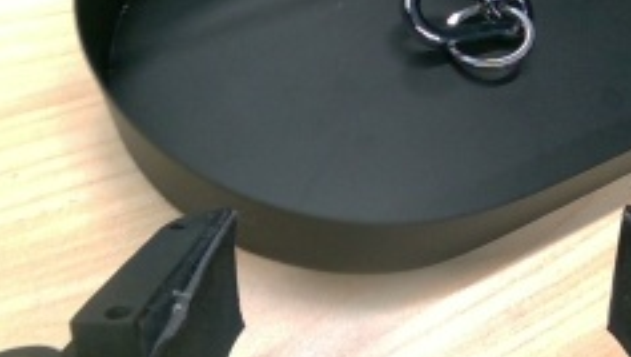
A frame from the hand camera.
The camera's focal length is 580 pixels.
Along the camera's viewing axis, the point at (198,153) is 167 mm out.
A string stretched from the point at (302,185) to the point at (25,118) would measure 80 mm.
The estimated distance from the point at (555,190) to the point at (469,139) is 39 mm.
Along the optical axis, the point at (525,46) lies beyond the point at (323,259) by 37 mm.
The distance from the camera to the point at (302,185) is 164 mm.
